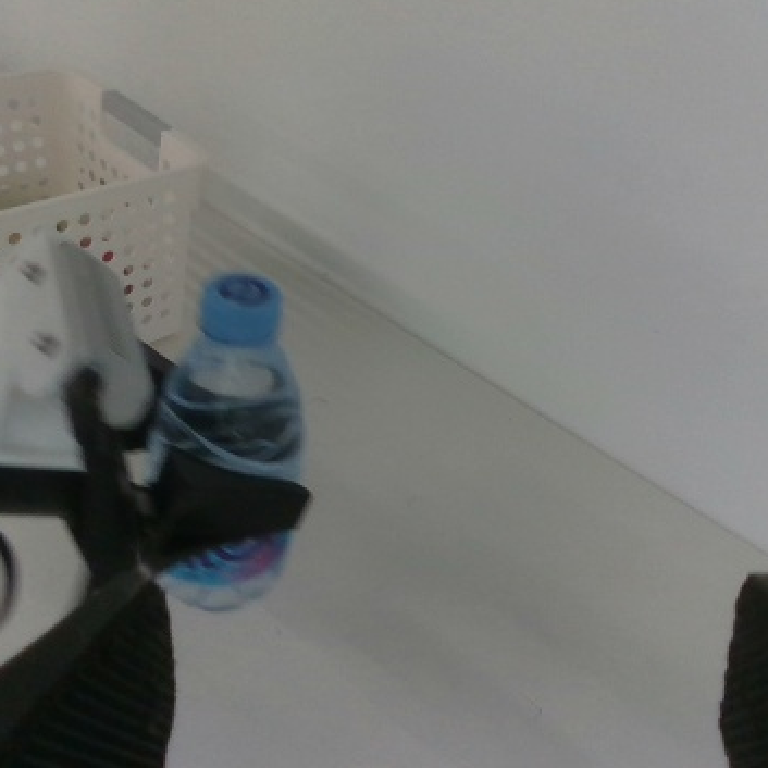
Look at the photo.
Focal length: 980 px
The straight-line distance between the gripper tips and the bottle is 268 mm.
